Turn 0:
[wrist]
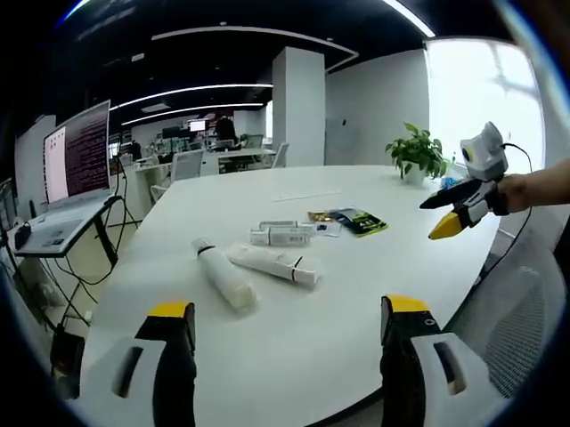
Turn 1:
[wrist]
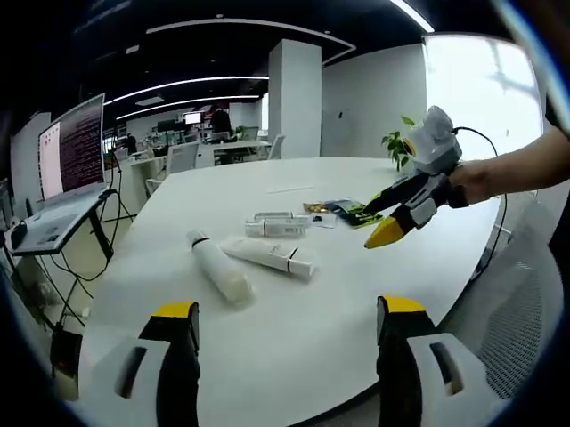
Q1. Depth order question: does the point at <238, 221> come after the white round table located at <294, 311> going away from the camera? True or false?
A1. True.

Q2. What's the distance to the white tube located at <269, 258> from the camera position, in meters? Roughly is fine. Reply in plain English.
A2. 0.3 metres or so.

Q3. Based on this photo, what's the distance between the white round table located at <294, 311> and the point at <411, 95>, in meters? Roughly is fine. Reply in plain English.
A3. approx 3.1 metres

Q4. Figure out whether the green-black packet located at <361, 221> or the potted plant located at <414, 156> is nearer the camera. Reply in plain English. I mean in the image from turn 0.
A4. The green-black packet is nearer.

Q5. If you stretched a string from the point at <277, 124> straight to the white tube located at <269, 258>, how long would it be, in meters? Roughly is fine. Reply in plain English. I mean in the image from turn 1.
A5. It comes to 3.1 metres.

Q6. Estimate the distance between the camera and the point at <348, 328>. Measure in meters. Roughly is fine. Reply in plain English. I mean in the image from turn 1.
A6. Depth: 0.2 metres.

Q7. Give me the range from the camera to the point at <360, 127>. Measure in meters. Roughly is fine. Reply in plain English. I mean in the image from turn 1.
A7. It's 3.0 metres away.

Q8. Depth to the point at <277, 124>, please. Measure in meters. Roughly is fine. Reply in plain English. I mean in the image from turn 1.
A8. 3.0 metres from the camera.

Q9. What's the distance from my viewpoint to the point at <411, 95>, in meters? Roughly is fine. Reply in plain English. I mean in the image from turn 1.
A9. The camera is 1.9 metres from the point at <411, 95>.

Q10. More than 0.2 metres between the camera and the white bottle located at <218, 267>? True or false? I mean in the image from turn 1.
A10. True.

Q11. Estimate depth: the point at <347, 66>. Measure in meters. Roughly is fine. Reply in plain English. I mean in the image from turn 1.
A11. Estimated at 2.8 metres.

